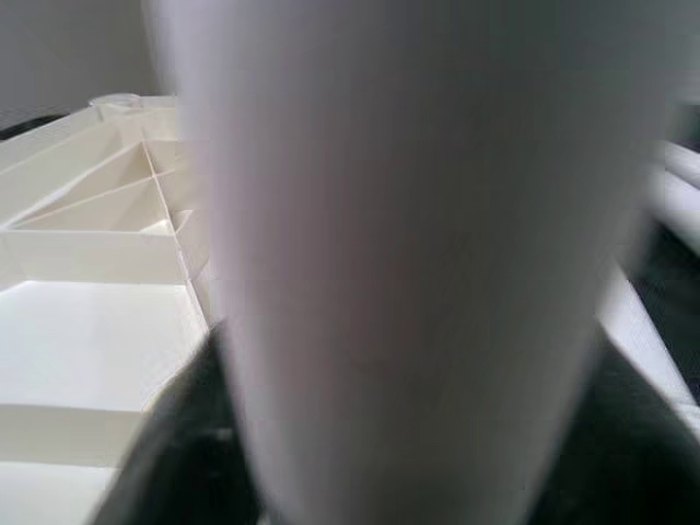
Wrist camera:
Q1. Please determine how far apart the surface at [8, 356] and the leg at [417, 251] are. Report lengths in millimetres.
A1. 207

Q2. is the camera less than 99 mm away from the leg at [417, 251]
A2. yes

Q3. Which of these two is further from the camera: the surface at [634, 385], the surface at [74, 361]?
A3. surface at [74, 361]

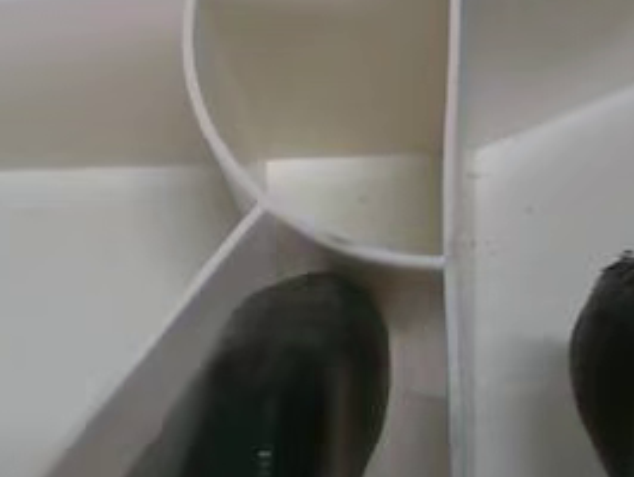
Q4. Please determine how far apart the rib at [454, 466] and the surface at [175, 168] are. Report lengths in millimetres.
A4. 63

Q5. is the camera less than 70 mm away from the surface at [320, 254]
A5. no

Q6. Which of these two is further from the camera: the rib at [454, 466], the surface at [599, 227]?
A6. surface at [599, 227]

